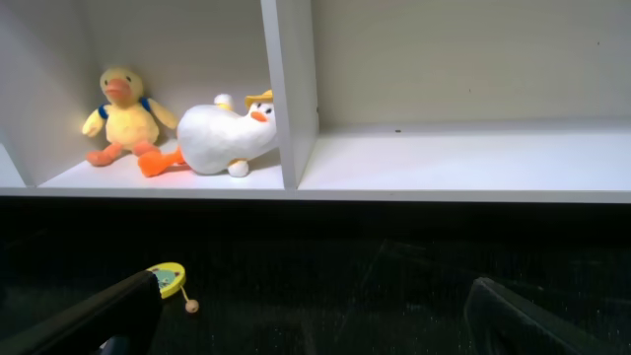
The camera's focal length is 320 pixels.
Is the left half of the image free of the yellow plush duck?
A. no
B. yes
A.
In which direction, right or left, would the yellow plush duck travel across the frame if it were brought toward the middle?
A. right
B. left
A.
